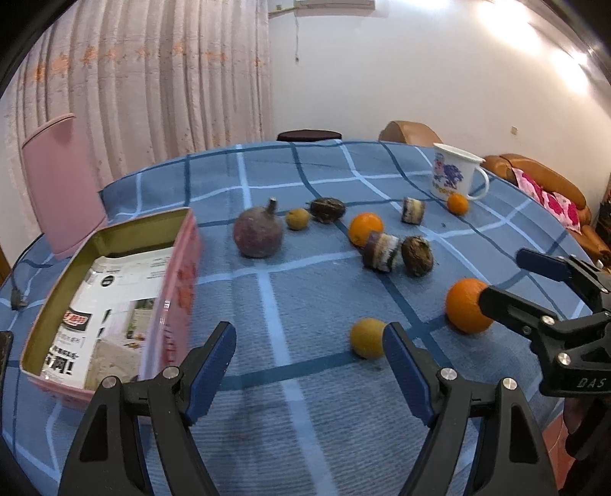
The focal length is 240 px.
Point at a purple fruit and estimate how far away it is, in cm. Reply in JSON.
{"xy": [257, 228], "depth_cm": 20.4}
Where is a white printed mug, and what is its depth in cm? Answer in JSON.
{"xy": [455, 166], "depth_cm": 31.7}
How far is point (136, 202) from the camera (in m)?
0.344
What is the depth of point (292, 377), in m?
0.134
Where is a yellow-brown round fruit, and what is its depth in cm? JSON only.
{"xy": [366, 333], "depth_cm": 13.9}
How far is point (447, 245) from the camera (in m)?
0.247
